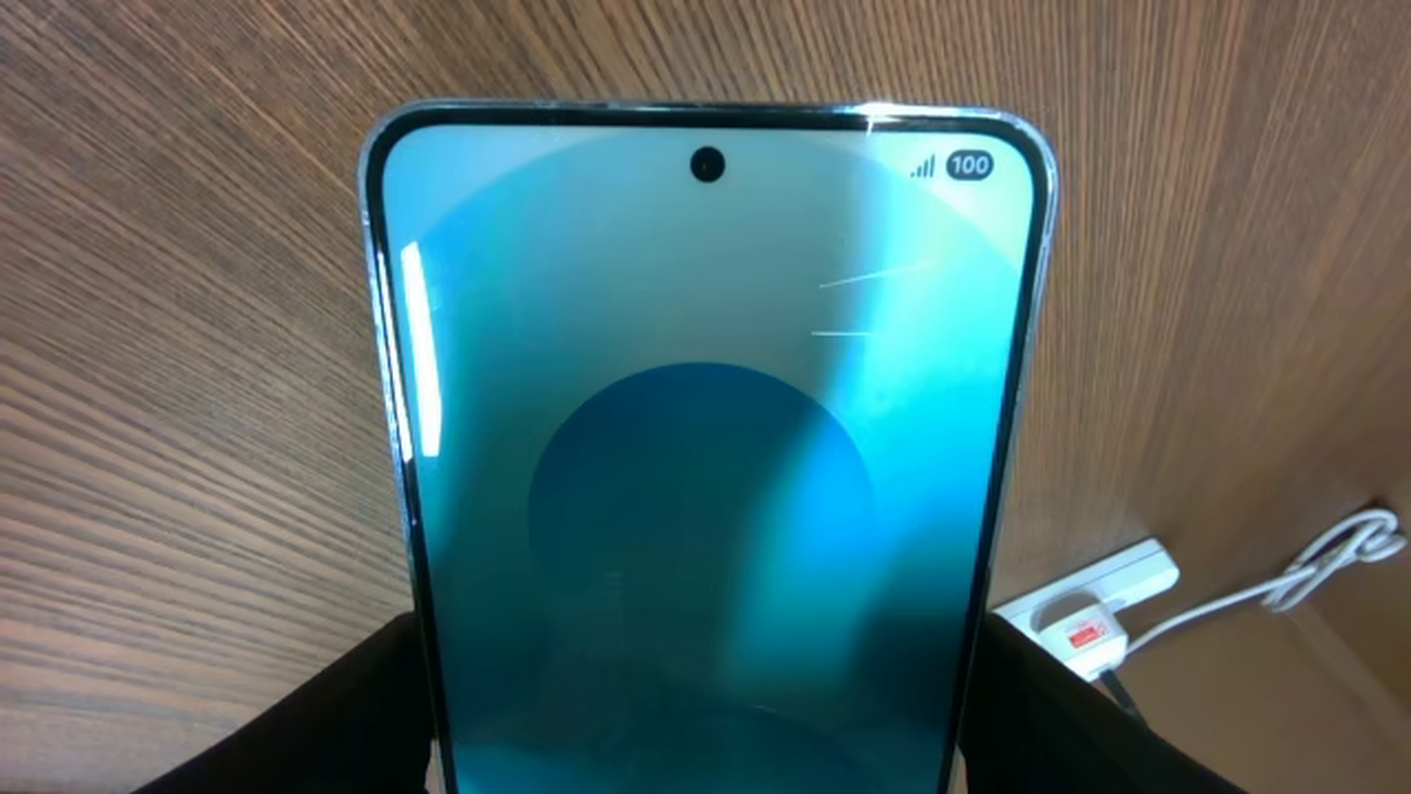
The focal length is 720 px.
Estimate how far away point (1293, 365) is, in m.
0.336
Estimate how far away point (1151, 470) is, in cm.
38.3
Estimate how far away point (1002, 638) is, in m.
0.083
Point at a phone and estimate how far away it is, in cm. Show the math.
Location: (708, 294)
Endpoints: (393, 447), (1006, 447)
Span in pixels = 1006 - 393 = 613 px
Physical span: about 6.8 cm
Distance from the camera = focal length * physical span / span in pixels = 720 * 6.8 / 613 = 8.0 cm
